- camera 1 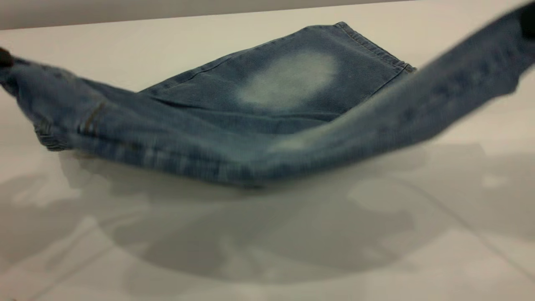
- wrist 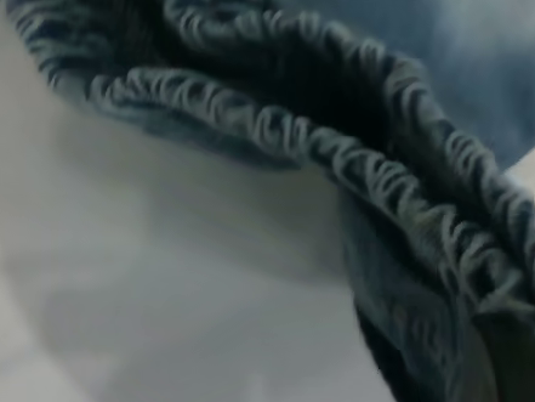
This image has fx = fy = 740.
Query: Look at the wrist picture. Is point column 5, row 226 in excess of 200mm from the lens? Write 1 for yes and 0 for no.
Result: 1
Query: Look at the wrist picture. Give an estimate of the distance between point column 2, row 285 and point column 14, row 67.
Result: 78mm
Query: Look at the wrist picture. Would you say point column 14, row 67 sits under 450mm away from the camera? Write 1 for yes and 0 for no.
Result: 1
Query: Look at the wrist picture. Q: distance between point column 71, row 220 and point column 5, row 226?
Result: 23mm
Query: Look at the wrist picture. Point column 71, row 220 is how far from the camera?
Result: 276mm
